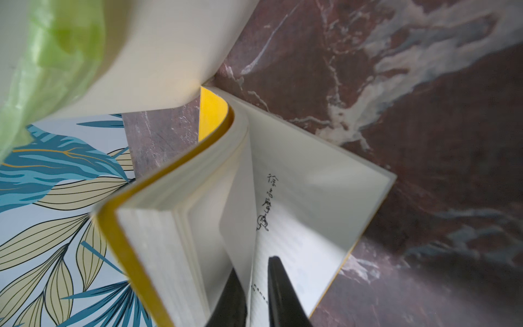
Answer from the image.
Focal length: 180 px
Find how much the book at (x=264, y=192) is above or below the end effector axis, per the wrist camera. Tell me briefly.
Should be 0.4 in up.
